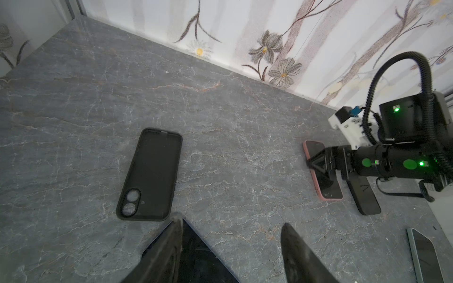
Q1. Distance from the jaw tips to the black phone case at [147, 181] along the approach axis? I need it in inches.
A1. 5.8

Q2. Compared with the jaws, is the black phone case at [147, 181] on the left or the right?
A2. left

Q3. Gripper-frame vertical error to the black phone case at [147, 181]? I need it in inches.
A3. down by 3.5

